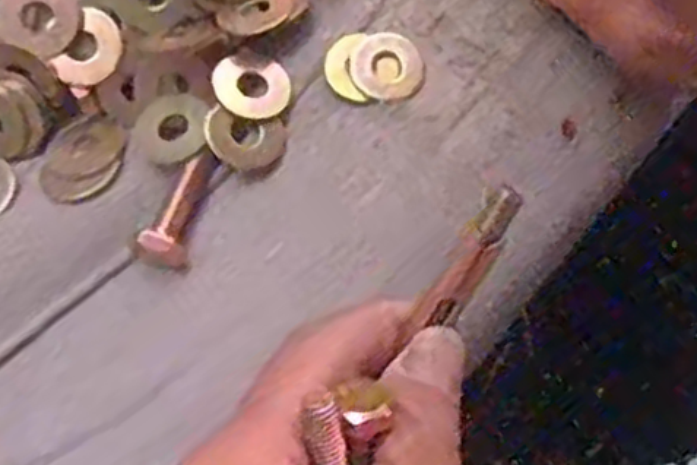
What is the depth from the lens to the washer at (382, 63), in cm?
25.9
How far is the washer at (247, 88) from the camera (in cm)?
24.9
